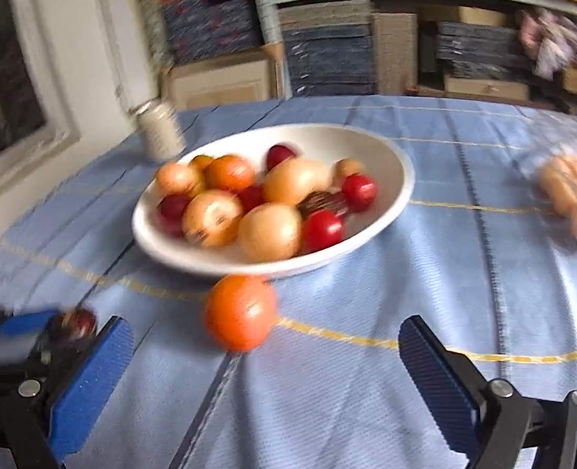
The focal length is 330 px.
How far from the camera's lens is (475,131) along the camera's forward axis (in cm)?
40.8

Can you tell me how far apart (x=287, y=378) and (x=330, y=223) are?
0.344 feet

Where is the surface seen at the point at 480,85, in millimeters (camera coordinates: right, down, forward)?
(755, -564, 1003)

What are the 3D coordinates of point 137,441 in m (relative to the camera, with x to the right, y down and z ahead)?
(-0.084, 0.120, 0.144)

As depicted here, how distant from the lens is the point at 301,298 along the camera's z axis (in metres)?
0.219

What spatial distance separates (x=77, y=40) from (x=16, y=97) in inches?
14.72

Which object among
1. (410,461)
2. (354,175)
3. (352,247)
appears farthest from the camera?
(354,175)

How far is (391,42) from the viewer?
109.8cm

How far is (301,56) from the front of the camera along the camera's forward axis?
1.259 metres

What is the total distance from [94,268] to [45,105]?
131.2 cm

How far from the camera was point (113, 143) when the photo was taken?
1.355m

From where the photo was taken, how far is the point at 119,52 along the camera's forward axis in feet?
4.045

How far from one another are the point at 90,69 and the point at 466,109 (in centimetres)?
147.4

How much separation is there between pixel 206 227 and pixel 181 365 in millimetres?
106

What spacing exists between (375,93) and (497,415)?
1392 millimetres

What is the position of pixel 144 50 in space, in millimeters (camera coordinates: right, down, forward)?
(-723, -945, 1356)

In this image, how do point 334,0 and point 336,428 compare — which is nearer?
point 336,428

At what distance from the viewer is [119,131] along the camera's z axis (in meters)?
1.373

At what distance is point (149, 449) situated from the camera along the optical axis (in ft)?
0.460

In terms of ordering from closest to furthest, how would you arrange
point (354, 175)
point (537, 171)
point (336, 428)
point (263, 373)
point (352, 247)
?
point (336, 428) < point (263, 373) < point (352, 247) < point (354, 175) < point (537, 171)

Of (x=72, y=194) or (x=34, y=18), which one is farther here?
(x=34, y=18)

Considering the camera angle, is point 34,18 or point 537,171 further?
point 34,18

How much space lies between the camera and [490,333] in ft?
0.553
